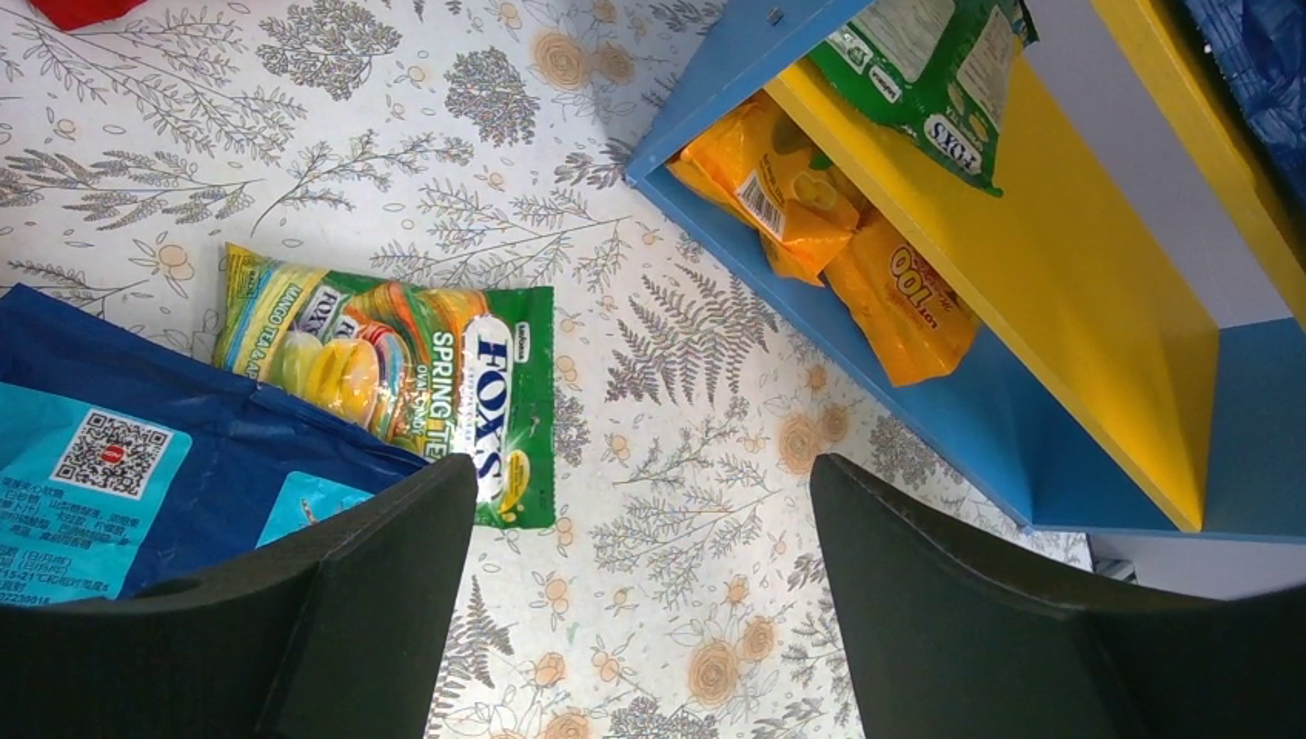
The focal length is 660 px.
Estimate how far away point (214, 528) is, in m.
0.260
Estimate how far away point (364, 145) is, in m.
0.356
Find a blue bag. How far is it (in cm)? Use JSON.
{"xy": [170, 462], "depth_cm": 25.7}
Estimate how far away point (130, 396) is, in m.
0.258
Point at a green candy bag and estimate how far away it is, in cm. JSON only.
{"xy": [424, 361], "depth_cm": 33.0}
